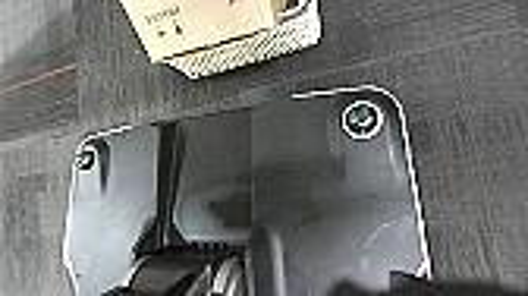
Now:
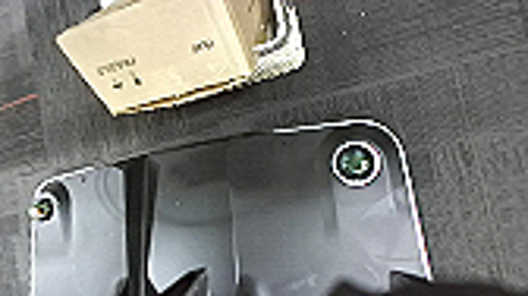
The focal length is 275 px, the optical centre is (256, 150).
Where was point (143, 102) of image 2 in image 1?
[177, 51]
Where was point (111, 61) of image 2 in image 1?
[159, 10]
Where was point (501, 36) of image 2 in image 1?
[496, 20]
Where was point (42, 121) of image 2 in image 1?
[78, 88]
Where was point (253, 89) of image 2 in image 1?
[272, 64]
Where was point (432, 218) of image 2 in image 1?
[427, 181]
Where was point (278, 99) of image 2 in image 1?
[294, 72]
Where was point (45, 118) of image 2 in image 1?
[81, 85]
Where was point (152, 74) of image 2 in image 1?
[191, 23]
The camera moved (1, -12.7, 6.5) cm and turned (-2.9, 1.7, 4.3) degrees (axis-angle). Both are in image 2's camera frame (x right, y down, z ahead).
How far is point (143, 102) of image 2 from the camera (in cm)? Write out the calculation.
In image 1: (177, 51)
Lens distortion: small
Without the rotation = (177, 51) rotated by (2.9, -1.7, -4.3) degrees = (158, 41)
Disparity in y = 41 - 102 = -61 px
Pixels from centre = 41 - 150 = -109 px
Depth = (focal length * move down - pixels from centre * move ahead) / disparity = (275 * (-12.7) - (-109) * 6.5) / (-61) = (-3492.5 - (-708.5)) / (-61) = -2784 / (-61) = 45.6 cm
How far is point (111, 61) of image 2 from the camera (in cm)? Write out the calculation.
In image 1: (159, 10)
Lens distortion: small
Without the rotation = (159, 10) rotated by (2.9, -1.7, -4.3) degrees = (136, -1)
Disparity in y = -1 - 61 = -62 px
Pixels from centre = -1 - 150 = -151 px
Depth = (focal length * move down - pixels from centre * move ahead) / disparity = (275 * (-12.7) - (-151) * 6.5) / (-62) = (-3492.5 - (-981.5)) / (-62) = -2511 / (-62) = 40.5 cm
